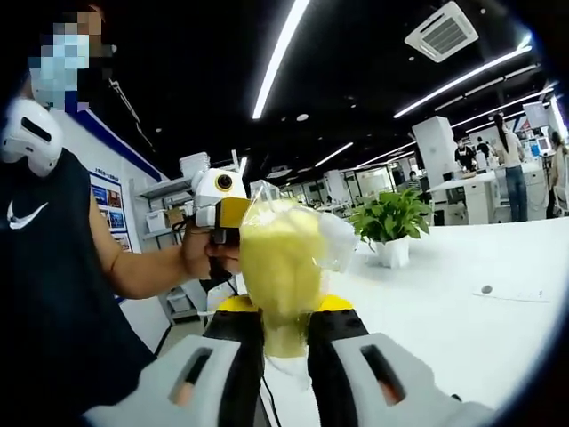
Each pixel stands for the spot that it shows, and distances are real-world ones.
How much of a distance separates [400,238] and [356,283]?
254 mm

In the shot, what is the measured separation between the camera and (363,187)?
5457 millimetres

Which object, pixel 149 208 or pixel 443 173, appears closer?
pixel 149 208

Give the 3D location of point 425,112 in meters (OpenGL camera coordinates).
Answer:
(3.687, 2.594, -3.411)

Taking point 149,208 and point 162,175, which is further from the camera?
point 162,175

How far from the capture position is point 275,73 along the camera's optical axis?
170.3 cm

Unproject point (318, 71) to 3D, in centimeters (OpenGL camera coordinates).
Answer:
(45.1, 190.3, -202.3)

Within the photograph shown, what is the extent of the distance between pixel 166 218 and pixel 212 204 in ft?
7.378

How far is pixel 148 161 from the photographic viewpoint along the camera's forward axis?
2.534 m

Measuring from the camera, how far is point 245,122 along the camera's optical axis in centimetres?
299.6

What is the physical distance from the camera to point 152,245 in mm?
2128

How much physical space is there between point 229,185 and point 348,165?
6.028 metres

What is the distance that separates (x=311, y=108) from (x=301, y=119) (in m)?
0.356

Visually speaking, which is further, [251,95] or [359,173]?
[359,173]

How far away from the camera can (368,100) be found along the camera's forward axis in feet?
9.421

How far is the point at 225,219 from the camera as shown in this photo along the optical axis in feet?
0.550

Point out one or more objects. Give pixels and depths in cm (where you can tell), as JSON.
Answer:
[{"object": "bagged yellow silicone block", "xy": [279, 267]}, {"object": "potted plant", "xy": [390, 222], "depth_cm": 59.3}, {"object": "white counter", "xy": [463, 302]}]

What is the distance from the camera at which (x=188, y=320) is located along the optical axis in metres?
2.058
